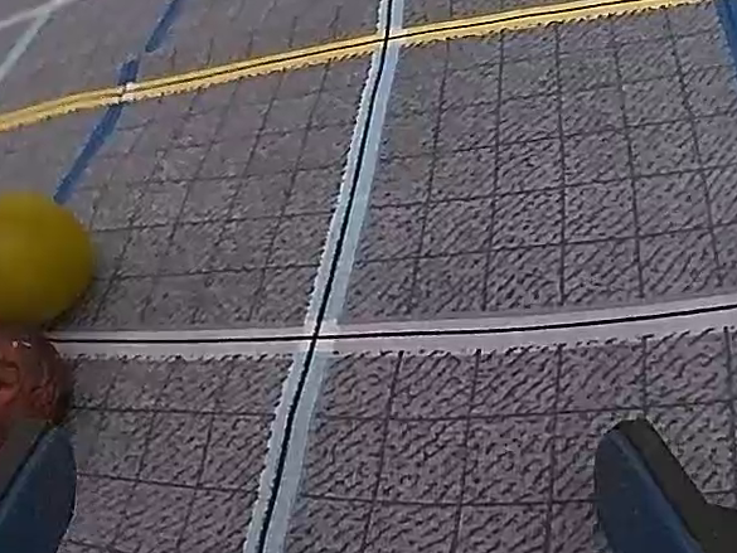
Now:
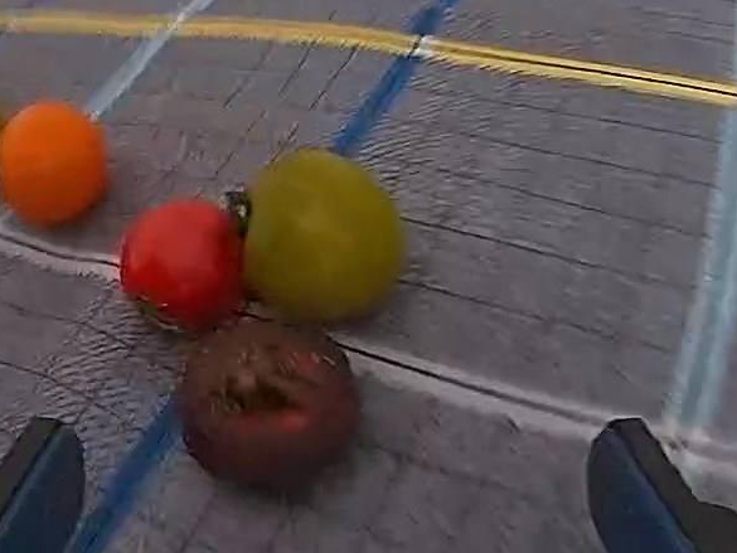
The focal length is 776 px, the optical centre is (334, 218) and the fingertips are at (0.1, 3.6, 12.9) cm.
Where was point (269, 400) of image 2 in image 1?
out of view
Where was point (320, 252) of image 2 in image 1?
[14, 265]
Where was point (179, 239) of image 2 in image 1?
out of view
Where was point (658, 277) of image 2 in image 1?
[300, 211]
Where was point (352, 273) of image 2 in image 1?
[47, 278]
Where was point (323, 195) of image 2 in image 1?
[5, 223]
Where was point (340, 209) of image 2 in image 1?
[18, 230]
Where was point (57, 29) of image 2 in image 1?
out of view
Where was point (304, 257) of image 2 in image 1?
[1, 272]
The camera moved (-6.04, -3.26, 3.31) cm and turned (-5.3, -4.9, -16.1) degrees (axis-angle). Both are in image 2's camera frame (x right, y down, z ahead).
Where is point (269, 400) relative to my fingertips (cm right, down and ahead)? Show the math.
In image 1: out of view, so can't triangulate
Depth: about 14.0 cm
Right of the camera = (x - centre x) * depth / focal length = (269 - 334) * 14.0 / 776 = -1.2 cm
Down from the camera = (y - centre y) * depth / focal length = (400 - 218) * 14.0 / 776 = 3.3 cm
From the fingertips = (right, down, depth) - fingertips = (-1.2, 3.3, 14.0) - (0.1, 3.6, 12.9) = (-1.3, -0.3, 1.1) cm
Between the fingers? maybe
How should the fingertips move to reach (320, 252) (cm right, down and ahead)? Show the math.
In image 1: (14, 265)
Lens distortion: too large to triangulate
Depth: about 15.5 cm
Right of the camera = (x - centre x) * depth / focal length = (320 - 334) * 15.5 / 776 = -0.3 cm
Down from the camera = (y - centre y) * depth / focal length = (252 - 218) * 15.5 / 776 = 0.7 cm
From the fingertips = (right, down, depth) - fingertips = (-0.3, 0.7, 15.5) - (0.1, 3.6, 12.9) = (-0.4, -2.9, 2.6) cm
Between the fingers? no
